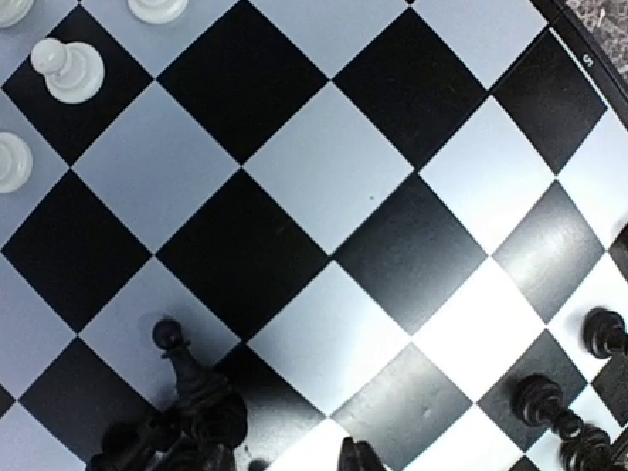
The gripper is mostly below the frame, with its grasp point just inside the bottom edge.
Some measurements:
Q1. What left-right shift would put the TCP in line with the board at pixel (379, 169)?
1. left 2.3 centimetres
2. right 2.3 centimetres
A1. 2. right 2.3 centimetres

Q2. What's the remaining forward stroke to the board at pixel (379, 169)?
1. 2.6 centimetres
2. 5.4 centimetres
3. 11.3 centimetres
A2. 2. 5.4 centimetres

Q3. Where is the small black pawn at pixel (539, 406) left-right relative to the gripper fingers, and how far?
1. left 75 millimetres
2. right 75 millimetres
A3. 2. right 75 millimetres

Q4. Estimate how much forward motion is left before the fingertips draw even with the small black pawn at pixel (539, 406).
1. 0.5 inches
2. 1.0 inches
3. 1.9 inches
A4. 2. 1.0 inches

